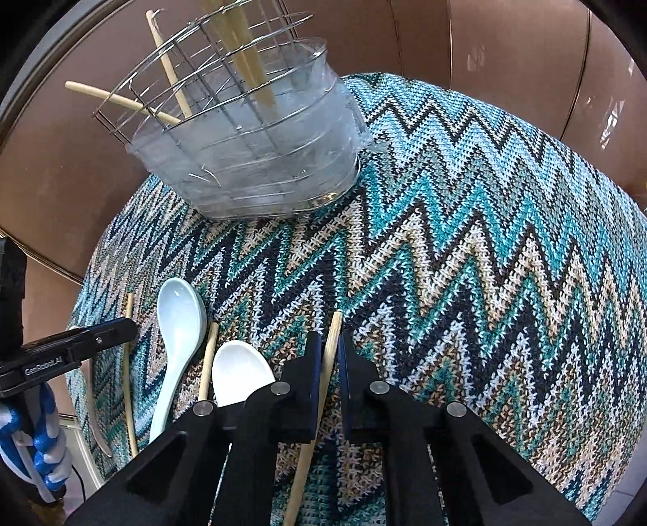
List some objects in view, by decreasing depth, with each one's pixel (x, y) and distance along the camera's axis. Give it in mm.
1. white spoon: [181, 312]; 138 mm
2. white spoon: [239, 370]; 118 mm
3. clear plastic bag: [242, 157]; 112 mm

